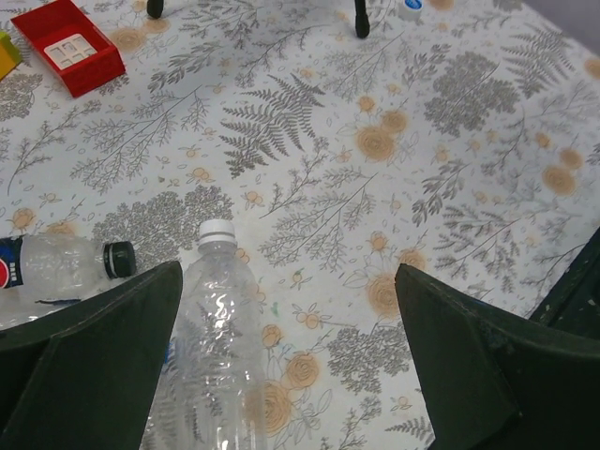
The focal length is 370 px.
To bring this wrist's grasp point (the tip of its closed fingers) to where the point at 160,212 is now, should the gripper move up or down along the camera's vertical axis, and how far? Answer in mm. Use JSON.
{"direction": "up", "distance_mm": 33}

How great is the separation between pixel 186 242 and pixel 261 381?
141 mm

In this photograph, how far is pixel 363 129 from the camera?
416 mm

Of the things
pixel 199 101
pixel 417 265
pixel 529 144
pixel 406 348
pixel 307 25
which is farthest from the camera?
pixel 307 25

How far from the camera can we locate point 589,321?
1.191 ft

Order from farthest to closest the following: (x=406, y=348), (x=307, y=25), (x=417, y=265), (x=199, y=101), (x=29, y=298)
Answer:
(x=307, y=25) → (x=199, y=101) → (x=417, y=265) → (x=406, y=348) → (x=29, y=298)

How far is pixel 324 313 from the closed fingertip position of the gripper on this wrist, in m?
0.20

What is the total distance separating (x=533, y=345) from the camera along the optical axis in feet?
0.23

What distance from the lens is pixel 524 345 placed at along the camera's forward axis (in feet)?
0.23

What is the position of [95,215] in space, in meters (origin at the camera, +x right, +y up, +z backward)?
(-0.185, 0.012, -0.343)

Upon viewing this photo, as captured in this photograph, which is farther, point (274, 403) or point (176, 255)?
point (176, 255)

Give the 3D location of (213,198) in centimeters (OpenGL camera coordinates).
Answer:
(-7.8, 3.0, -36.3)

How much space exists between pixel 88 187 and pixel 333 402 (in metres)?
0.30

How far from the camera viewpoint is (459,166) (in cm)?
41.3

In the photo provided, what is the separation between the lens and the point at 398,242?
14.50 inches

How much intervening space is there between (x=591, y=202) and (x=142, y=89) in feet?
1.72

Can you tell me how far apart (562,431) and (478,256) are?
0.34 meters

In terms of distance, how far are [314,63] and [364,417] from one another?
387mm

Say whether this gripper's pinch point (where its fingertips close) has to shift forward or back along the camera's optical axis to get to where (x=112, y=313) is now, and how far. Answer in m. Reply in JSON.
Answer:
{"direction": "back", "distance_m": 0.054}

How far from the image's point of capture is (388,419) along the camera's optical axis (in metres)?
0.30

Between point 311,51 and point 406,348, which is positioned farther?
point 311,51

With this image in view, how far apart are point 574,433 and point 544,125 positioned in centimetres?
50.3

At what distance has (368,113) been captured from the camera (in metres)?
0.43

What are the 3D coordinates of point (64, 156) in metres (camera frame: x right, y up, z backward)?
(-0.227, 0.072, -0.362)

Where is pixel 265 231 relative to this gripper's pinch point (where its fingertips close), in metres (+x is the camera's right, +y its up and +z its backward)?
(-0.025, 0.015, -0.207)

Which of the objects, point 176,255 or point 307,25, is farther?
point 307,25

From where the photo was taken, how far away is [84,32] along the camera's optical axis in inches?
16.34
